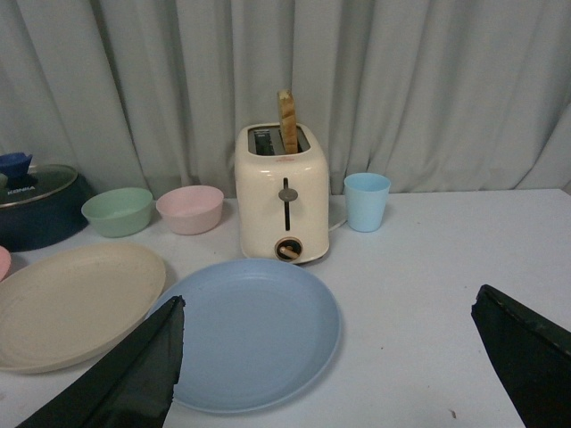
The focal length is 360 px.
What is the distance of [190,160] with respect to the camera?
2.223 feet

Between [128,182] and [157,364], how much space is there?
0.69 m

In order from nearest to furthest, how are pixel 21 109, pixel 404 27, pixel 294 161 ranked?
1. pixel 294 161
2. pixel 404 27
3. pixel 21 109

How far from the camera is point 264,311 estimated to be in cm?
45.4

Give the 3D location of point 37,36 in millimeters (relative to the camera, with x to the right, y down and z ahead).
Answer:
(-381, -280, 540)

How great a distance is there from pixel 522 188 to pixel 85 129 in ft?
2.83

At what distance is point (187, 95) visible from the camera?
610 mm

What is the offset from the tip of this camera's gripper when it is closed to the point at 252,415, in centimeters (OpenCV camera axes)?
(-4.0, 16.8, 24.1)

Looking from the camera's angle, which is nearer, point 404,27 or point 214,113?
point 404,27

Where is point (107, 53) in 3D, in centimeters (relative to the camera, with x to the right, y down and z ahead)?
(-29.5, -27.2, 58.3)

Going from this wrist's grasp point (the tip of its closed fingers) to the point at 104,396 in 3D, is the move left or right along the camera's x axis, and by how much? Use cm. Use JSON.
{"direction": "left", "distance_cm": 4.1}

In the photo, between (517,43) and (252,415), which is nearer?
(252,415)

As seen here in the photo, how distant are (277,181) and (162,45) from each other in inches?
11.93

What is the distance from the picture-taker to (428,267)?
0.53m

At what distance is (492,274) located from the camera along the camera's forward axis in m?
0.52

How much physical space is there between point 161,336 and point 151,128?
2.069ft

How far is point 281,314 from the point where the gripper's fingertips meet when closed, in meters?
0.36

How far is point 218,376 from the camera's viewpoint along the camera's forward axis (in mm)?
375

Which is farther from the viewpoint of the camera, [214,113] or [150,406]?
[214,113]

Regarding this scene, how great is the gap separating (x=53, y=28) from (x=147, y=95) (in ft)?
0.52

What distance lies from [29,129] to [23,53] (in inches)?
5.27

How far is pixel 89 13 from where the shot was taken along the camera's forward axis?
21.24 inches

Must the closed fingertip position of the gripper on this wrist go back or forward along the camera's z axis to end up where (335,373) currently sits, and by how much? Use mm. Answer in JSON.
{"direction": "forward", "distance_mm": 279}

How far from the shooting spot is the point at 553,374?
2.89 inches

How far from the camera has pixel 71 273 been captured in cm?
53.2

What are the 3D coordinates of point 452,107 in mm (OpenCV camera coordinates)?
(292, -194, 618)

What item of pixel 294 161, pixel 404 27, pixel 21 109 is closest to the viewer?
pixel 294 161
